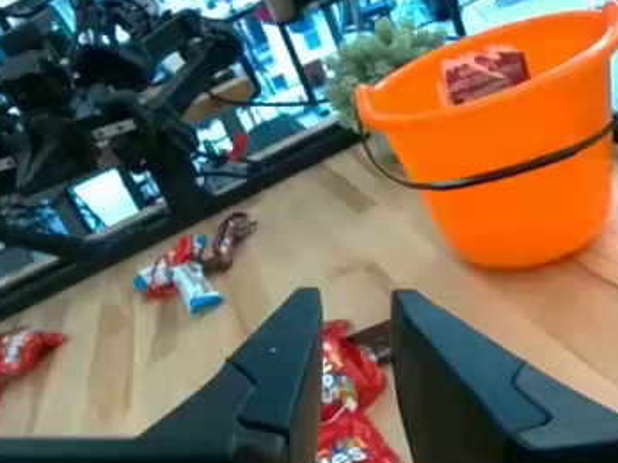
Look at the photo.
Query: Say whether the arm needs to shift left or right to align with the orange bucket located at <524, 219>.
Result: right
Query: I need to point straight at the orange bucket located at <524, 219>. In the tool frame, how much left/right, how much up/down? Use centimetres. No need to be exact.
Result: 12 cm right / 7 cm down
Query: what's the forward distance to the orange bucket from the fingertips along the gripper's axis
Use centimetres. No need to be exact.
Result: around 24 cm
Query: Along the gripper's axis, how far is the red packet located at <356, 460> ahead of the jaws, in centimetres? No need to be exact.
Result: around 14 cm
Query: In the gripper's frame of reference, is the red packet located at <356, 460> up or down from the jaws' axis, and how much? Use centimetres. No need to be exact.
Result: 16 cm down
